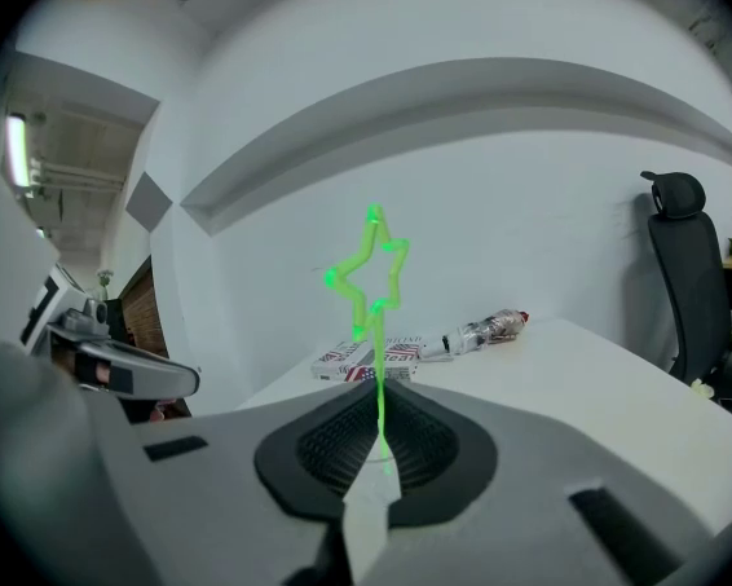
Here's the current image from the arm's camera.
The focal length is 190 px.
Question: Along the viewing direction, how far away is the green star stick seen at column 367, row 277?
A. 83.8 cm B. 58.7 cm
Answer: B

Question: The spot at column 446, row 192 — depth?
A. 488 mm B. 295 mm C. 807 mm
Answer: A

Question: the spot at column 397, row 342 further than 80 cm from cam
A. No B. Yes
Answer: A

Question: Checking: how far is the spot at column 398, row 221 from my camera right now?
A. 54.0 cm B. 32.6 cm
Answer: A

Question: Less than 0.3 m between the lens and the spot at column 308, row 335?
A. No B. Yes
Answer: A

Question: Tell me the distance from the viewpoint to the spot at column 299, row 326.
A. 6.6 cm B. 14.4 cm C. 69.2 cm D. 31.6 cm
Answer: C

